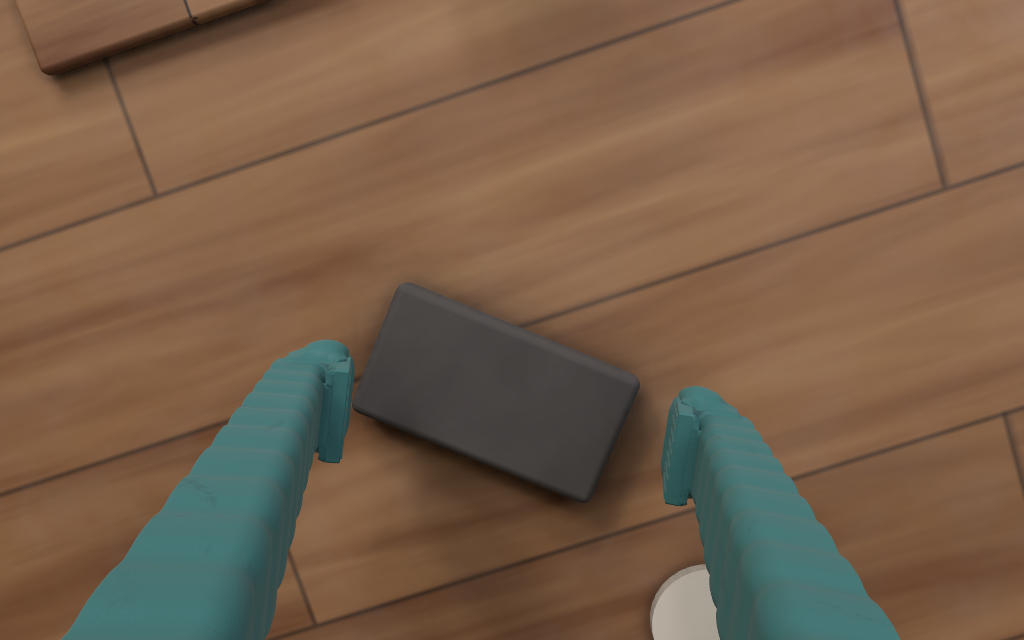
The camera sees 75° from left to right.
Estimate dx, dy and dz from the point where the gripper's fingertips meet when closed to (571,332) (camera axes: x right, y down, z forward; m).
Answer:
(0.032, -0.037, 0.042)

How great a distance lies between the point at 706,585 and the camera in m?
0.348

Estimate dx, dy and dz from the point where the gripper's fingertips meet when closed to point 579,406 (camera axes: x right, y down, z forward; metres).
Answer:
(0.035, -0.001, 0.027)

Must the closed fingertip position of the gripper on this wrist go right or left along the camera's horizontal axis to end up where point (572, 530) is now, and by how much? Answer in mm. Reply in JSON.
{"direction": "right", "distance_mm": 33}

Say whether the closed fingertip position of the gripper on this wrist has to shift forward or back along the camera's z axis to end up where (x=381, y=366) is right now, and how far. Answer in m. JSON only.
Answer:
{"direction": "forward", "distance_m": 0.026}

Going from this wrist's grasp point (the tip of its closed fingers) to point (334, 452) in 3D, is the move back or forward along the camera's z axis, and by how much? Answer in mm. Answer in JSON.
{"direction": "back", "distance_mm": 36}

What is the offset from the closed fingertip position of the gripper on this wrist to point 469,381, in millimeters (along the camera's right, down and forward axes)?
(-19, -13, 27)

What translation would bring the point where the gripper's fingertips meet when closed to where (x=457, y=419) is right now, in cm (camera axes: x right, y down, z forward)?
(-2.5, 0.5, 2.8)

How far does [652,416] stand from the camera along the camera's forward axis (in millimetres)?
345

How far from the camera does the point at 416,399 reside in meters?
0.328

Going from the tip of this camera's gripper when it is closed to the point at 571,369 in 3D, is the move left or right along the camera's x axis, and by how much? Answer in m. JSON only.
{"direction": "right", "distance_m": 0.030}

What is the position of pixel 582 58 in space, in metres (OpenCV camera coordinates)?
(0.035, -0.129, 0.329)

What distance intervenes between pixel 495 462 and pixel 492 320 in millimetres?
71

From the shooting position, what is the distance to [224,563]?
4.24 inches

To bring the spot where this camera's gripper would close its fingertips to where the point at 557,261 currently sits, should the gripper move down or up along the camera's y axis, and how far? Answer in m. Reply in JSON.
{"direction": "up", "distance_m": 0.073}

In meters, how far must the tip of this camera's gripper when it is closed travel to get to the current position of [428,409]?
0.049

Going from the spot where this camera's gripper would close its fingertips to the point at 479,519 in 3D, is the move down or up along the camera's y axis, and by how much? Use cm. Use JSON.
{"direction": "down", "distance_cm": 6.2}

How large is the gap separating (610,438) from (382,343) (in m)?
0.121

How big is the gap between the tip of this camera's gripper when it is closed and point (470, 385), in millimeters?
35

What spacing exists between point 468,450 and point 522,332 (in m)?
0.064
